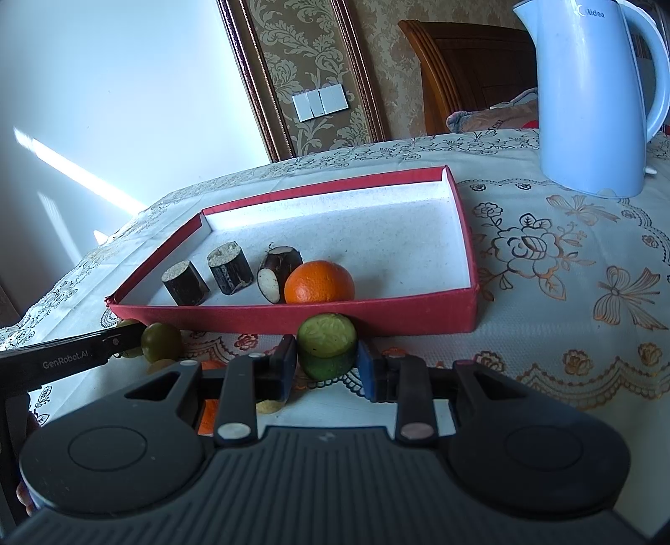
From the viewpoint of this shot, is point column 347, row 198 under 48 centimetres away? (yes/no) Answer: Yes
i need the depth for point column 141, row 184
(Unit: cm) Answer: 87.4 centimetres
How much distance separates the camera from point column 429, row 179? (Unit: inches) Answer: 11.7 inches
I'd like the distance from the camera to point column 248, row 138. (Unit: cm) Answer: 92.6 centimetres
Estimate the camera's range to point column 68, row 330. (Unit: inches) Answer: 12.1 inches
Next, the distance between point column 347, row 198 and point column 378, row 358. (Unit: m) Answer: 0.254 metres
